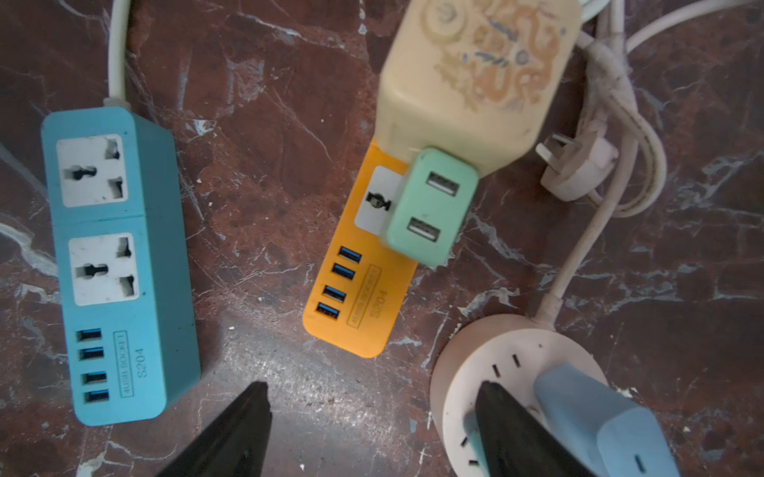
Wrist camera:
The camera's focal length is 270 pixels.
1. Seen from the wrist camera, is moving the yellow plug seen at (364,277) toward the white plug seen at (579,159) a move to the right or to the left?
Right.
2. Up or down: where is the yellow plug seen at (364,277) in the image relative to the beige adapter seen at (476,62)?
Down.
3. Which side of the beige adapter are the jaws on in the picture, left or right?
Left.
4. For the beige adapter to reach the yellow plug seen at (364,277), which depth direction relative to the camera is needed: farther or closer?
Farther.
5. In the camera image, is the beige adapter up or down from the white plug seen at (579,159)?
Up.
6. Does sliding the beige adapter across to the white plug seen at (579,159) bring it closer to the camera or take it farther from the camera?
Farther.
